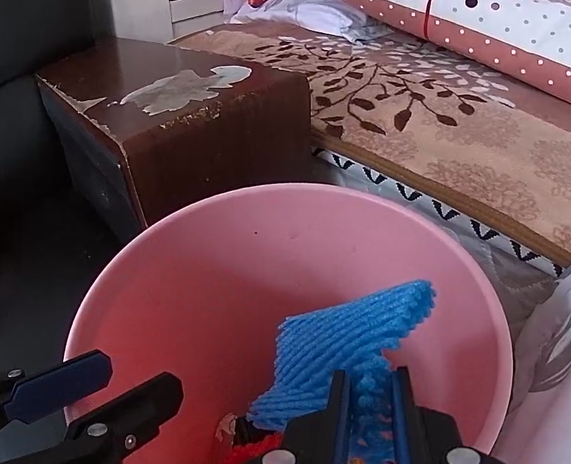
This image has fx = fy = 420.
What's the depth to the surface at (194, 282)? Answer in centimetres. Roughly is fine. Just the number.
28
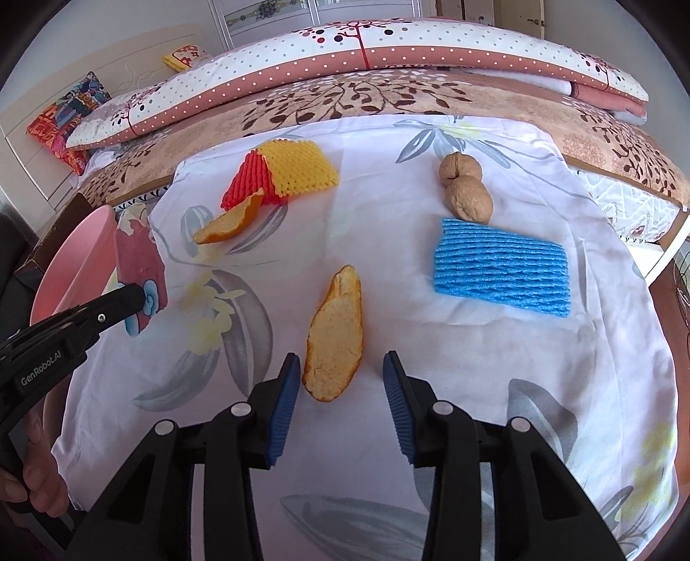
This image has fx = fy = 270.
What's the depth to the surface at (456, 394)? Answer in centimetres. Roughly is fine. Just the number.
11
